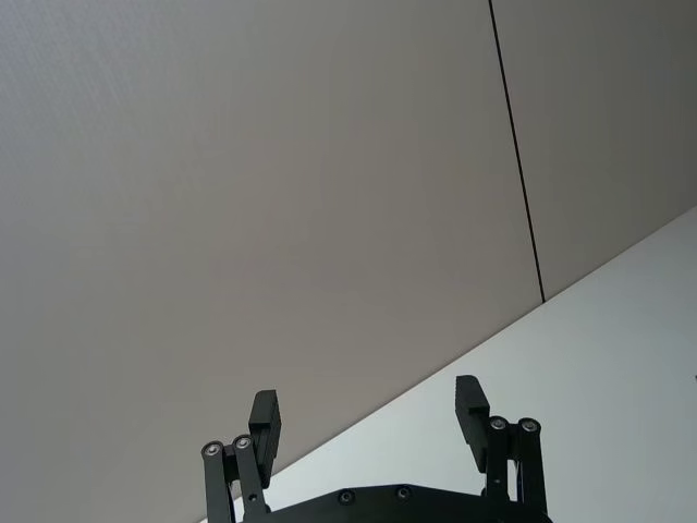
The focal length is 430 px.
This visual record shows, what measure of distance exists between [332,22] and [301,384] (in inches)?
12.39

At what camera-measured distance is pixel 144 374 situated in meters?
0.321

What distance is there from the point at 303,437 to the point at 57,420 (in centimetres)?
19.4

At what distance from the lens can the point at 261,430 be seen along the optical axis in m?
0.161

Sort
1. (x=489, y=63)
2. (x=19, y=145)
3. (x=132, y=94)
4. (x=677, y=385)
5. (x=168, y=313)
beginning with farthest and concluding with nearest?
(x=489, y=63), (x=677, y=385), (x=168, y=313), (x=132, y=94), (x=19, y=145)

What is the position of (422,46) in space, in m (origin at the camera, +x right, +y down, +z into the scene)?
(0.068, -0.198, 0.405)

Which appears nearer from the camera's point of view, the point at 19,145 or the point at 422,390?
the point at 19,145

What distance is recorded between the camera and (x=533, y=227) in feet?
1.664

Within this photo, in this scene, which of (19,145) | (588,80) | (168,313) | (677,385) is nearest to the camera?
(19,145)

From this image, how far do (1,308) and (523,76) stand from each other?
20.37 inches

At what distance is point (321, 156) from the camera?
1.213ft

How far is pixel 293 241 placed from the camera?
1.202 feet

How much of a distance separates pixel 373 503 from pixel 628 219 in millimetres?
623

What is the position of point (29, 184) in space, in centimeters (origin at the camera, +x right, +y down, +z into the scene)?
(-20.9, -4.6, 27.7)

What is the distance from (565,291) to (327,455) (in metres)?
0.361

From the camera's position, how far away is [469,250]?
1.518 feet

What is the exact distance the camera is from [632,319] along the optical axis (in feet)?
1.491

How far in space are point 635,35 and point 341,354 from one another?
564 millimetres

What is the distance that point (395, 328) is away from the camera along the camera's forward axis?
1.402ft

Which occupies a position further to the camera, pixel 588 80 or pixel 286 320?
pixel 588 80

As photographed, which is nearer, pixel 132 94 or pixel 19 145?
pixel 19 145

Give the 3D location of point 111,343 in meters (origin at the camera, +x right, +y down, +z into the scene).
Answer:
(-0.173, 0.064, 0.309)

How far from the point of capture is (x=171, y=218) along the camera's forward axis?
319 millimetres
